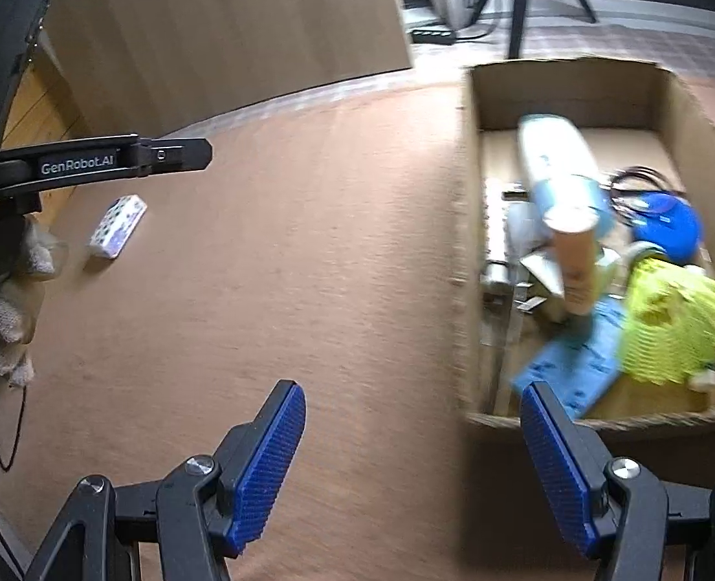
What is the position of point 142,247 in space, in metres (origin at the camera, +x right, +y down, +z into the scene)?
(-0.235, -0.044, 0.386)

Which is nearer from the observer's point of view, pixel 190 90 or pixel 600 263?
pixel 600 263

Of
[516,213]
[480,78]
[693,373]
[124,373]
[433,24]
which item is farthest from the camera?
[433,24]

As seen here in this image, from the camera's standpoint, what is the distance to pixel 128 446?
0.261 meters

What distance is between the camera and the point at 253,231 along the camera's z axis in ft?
1.086

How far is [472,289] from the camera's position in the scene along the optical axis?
0.180 metres

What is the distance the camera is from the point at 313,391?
0.237m

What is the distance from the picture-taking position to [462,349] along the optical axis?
0.153 metres

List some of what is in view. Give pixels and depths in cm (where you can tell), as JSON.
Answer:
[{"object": "yellow-green net", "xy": [668, 328]}, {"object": "box", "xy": [464, 236], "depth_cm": 18.3}, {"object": "tube", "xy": [556, 158], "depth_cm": 21.1}, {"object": "tissue pack", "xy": [118, 222], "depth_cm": 39.1}]

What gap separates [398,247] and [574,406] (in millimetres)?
155

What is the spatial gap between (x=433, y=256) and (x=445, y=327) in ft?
0.173

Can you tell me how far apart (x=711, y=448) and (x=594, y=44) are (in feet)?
1.470

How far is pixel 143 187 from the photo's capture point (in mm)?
463

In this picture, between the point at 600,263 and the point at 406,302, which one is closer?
the point at 600,263

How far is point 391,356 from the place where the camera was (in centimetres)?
23.1

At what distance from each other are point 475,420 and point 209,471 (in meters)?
0.097

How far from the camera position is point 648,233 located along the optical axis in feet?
0.631

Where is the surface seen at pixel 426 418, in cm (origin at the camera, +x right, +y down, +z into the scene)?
(3.6, 6.9, 20.5)
